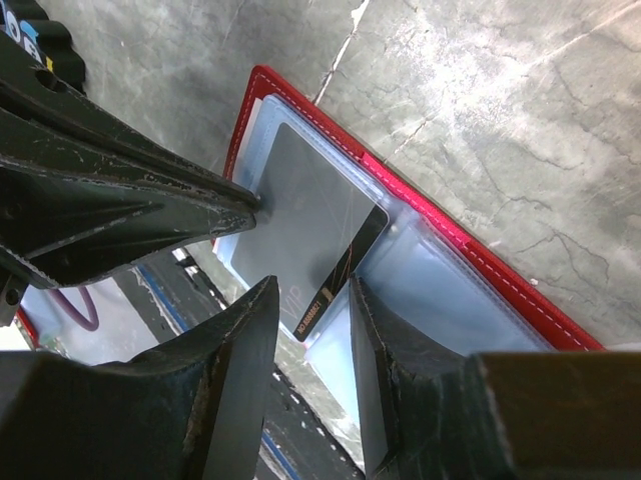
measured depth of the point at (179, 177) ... 5.6 inches
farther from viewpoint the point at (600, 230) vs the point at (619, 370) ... the point at (600, 230)
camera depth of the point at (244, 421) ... 3.8 inches
